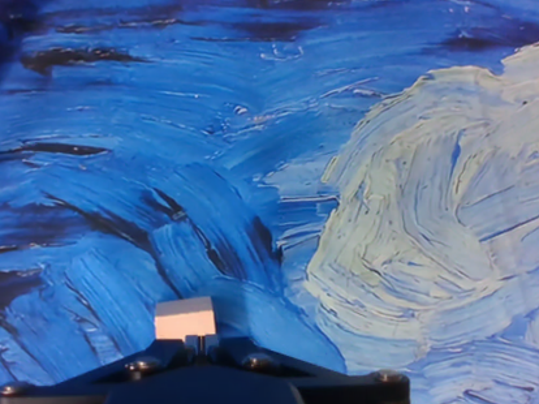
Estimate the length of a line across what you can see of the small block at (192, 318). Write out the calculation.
Real span ≈ 2.9 cm
Edge pixels: (156, 323), (214, 315)
Span in the image = √((214 - 156)² + (323 - 315)²) = 59 px
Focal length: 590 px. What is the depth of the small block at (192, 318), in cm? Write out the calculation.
Distance = focal length · real span / span in the image = 590 · 2.9 / 59 = 29.0 cm
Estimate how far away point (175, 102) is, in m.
0.32
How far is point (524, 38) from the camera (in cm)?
32.2
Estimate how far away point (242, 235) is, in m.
0.32
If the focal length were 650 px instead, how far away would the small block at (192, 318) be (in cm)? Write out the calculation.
Distance = focal length · real span / span in the image = 650 · 2.9 / 59 = 31.9 cm
